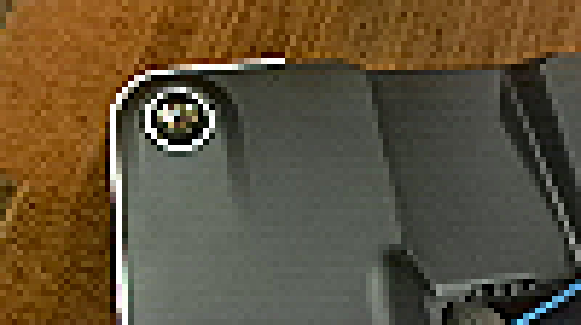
Q: Give me the depth of point (560, 20). No need to be exact. Say it as you would aloud.
A: Eighty-eight centimetres
Q: Give me the depth of point (119, 206). No need to be exact. Say it as you would aloud.
A: Forty-three centimetres
Q: Give me the depth of point (188, 20). No need to be exact. Say it as you would aloud.
A: Eighty centimetres
Q: Give me the depth of point (177, 107). No need to be exact. Say it as you would aloud.
A: Forty-six centimetres
Q: Give me the depth of point (107, 2). No need to be exact. Say it as you would aloud.
A: Eighty centimetres
